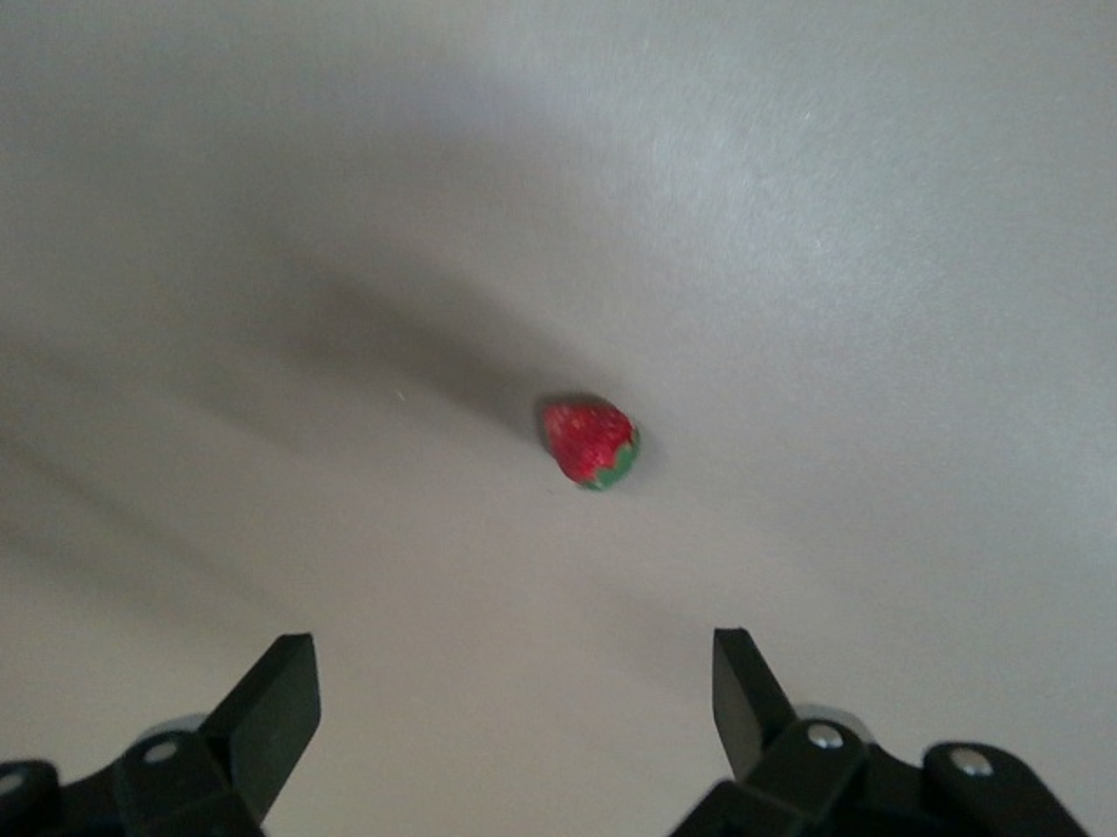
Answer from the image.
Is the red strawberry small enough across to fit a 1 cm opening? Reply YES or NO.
NO
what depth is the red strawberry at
24.9 cm
